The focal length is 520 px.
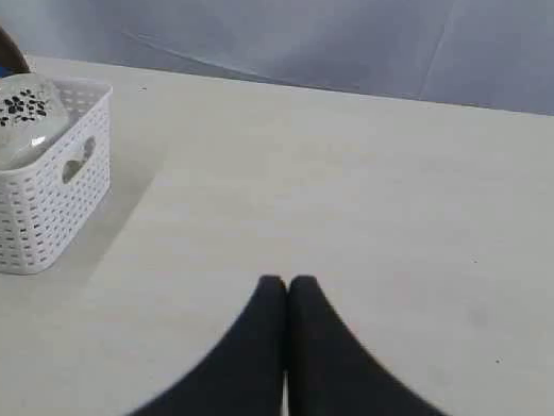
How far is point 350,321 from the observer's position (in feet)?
1.151

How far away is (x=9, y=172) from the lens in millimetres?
308

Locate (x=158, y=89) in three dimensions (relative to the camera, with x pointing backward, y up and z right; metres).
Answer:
(-0.615, 0.140, -0.140)

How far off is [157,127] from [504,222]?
344 millimetres

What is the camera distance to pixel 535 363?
13.20 inches

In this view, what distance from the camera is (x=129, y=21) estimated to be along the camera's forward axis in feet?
2.494

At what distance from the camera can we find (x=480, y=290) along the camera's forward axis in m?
0.383

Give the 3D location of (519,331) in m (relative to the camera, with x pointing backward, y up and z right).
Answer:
(-0.356, -0.081, 0.160)

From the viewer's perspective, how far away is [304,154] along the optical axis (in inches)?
20.39

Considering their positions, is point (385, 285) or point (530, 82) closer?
point (385, 285)

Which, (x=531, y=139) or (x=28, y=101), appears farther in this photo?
(x=531, y=139)

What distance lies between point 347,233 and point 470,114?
29.6 cm

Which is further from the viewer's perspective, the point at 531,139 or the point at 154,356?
the point at 531,139

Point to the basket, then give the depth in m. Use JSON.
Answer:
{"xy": [10, 214], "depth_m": 0.328}

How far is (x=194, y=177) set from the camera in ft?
1.548

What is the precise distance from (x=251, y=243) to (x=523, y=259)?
21.2cm

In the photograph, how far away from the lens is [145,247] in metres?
0.393

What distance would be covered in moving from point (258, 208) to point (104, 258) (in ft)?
0.428
